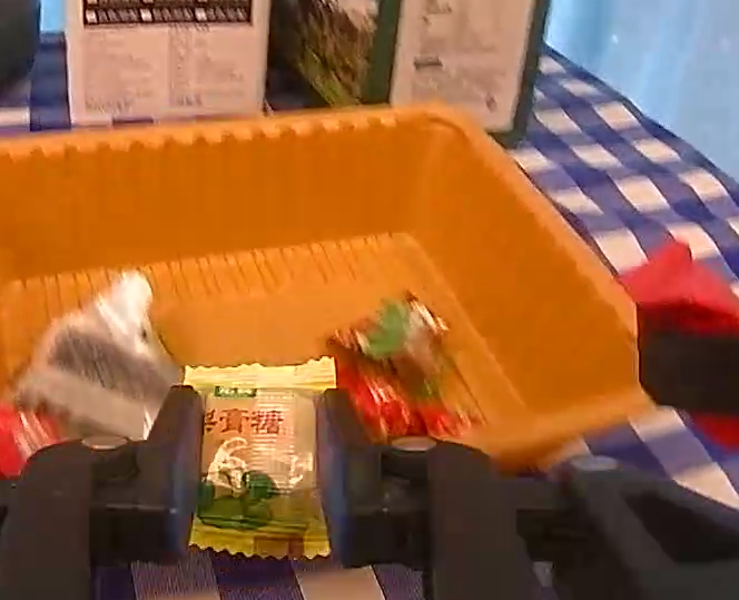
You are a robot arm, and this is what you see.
shallower of the spot at <263, 590> and the spot at <260, 404>	The spot at <260, 404>
shallower of the spot at <316, 443> and the spot at <273, 42>	The spot at <316, 443>
shallower of the spot at <366, 279> and the spot at <397, 56>	The spot at <366, 279>
depth at the spot at <184, 108>	53.9 cm
